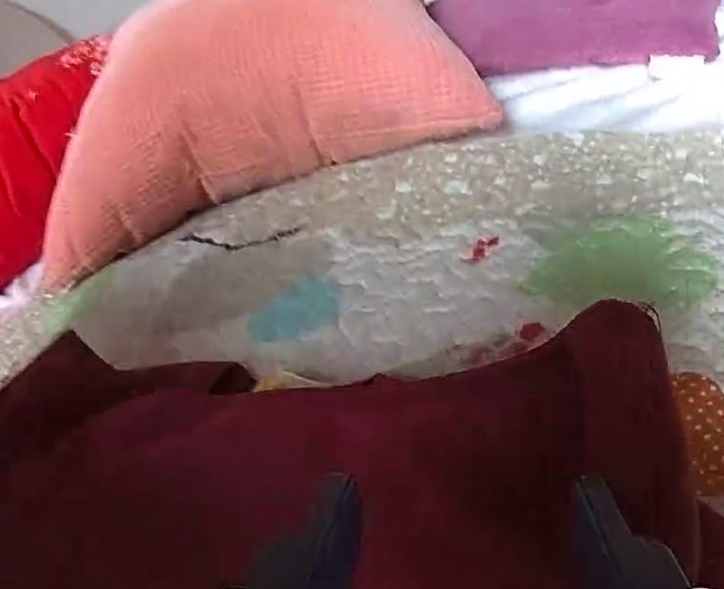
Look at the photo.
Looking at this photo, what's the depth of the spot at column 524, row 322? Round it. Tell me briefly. It's 25 centimetres away.
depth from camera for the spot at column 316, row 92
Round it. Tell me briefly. I'd estimate 41 centimetres.
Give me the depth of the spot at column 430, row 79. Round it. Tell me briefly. Looks like 40 centimetres.
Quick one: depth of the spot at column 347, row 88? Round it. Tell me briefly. 41 centimetres or so.
